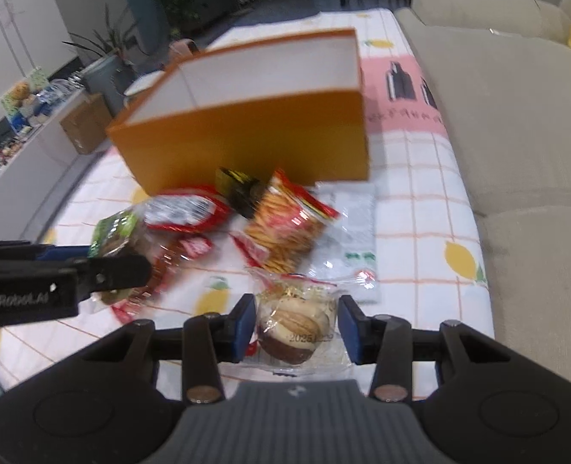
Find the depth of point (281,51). 420 mm
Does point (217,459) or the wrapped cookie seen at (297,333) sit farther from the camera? the wrapped cookie seen at (297,333)
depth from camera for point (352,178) 330 mm
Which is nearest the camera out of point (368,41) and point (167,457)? point (167,457)
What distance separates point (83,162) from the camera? 1474 mm
